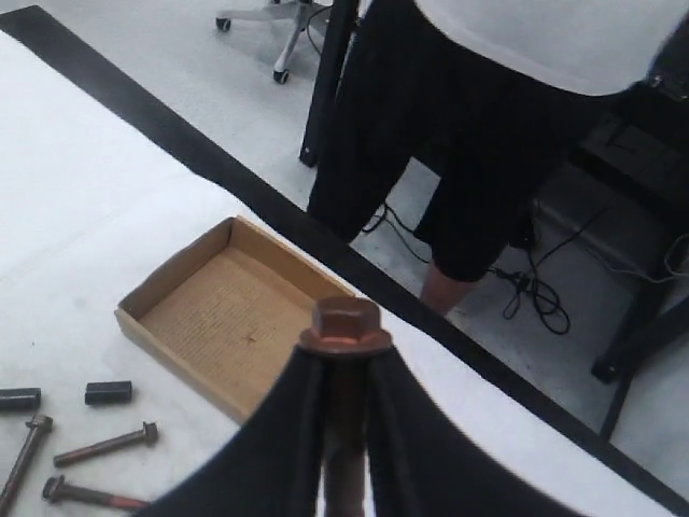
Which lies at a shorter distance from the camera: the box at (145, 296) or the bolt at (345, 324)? The bolt, I think.
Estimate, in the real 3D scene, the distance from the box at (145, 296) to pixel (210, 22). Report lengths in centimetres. Just about 181.0 centimetres.
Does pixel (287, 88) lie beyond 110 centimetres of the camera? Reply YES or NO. YES
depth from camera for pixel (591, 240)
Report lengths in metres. It's about 1.709 metres away.
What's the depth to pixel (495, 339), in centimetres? Estimated at 142.4 centimetres.
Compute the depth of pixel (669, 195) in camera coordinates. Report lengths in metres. Depth: 1.867 metres.
